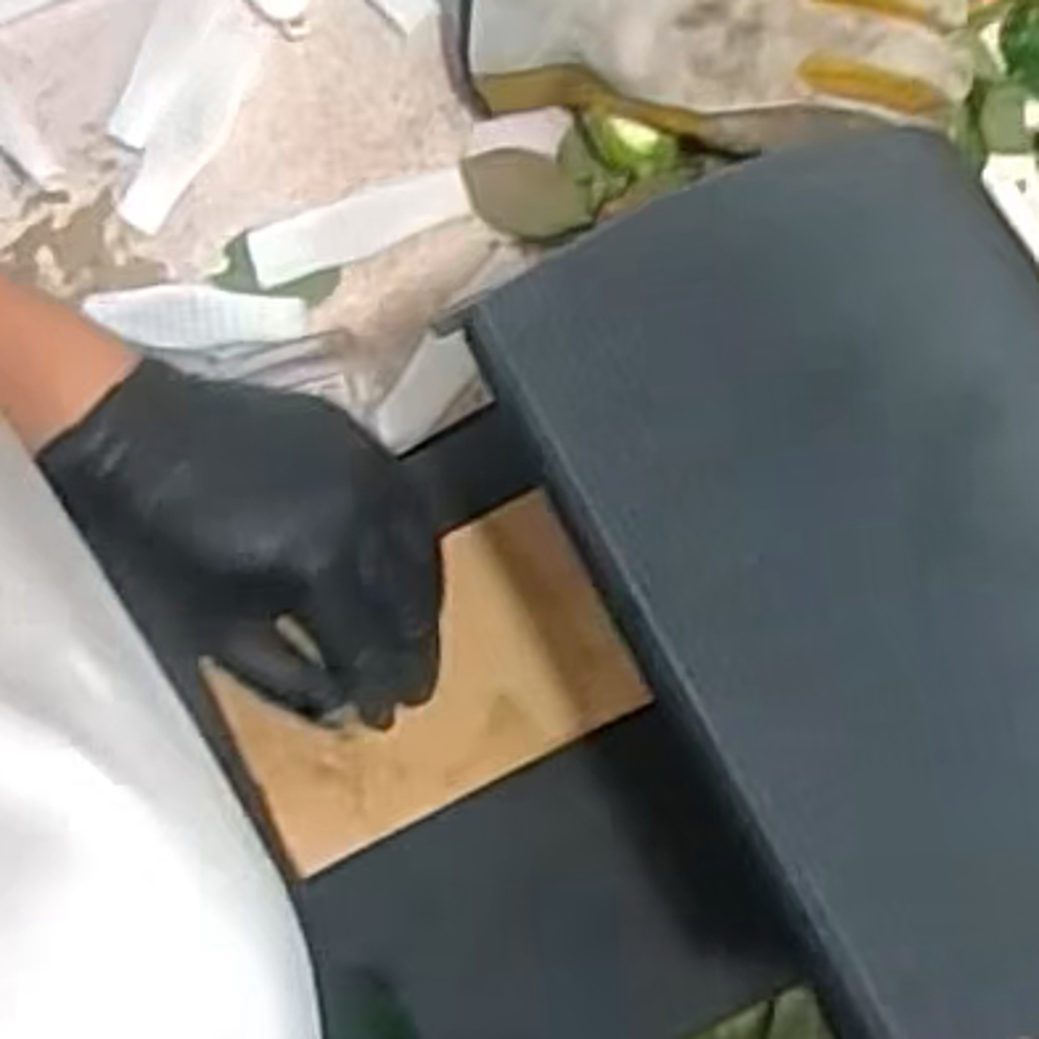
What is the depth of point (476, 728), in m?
0.490
